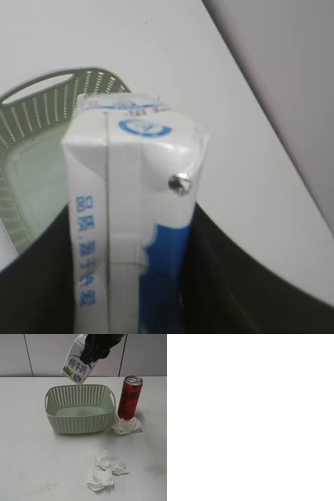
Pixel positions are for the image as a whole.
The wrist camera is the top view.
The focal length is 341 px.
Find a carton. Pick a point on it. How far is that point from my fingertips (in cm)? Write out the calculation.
Where the fingertips would meet: at (132, 225), depth ≈ 12.1 cm
Carton: at (133, 209), depth ≈ 8.5 cm
Ahead = object depth − fingertip depth = 8.5 − 12.1 = -3.6 cm
Right of the fingertips ≈ 0.1 cm
Down from the fingertips ≈ -1.2 cm
Total distance = √(ahead² + right² + down²) = √((-3.6)² + 0.1² + (-1.2)²) = 3.8 cm
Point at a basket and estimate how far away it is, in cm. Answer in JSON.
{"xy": [10, 174], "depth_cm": 34.5}
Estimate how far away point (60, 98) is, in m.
0.327
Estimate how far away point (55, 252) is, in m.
0.083
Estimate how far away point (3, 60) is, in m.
0.373
